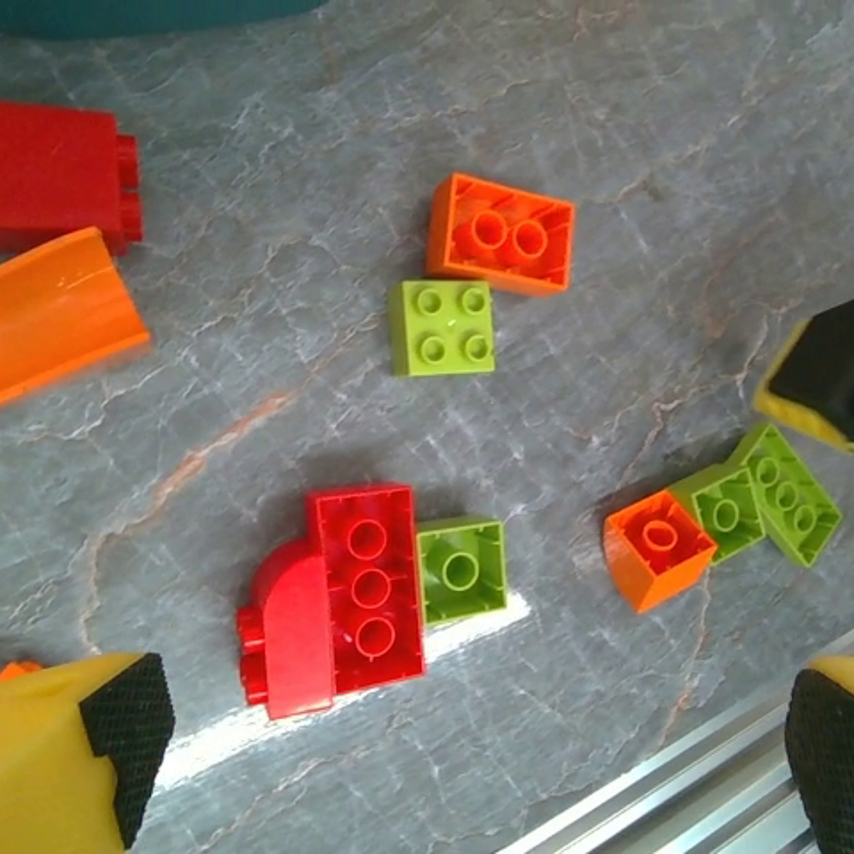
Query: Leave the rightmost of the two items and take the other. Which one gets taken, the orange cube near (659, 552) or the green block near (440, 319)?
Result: the green block
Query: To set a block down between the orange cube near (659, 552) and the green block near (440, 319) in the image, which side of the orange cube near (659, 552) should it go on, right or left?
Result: left
